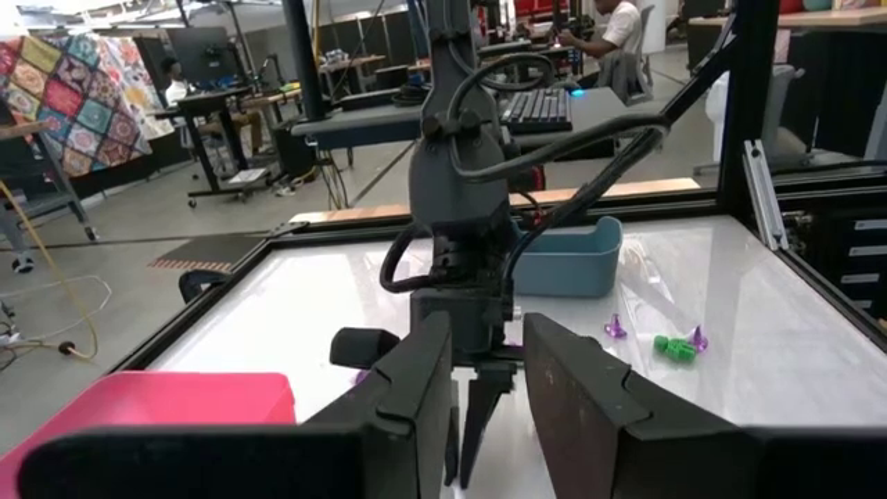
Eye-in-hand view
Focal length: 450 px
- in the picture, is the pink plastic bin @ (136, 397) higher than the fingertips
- no
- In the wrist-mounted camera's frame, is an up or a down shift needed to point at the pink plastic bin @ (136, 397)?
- down
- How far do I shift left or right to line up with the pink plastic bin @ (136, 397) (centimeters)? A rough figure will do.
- left 28 cm
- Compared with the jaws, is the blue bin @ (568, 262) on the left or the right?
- right
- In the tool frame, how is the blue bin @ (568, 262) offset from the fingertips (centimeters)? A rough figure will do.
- right 12 cm / down 12 cm / forward 35 cm
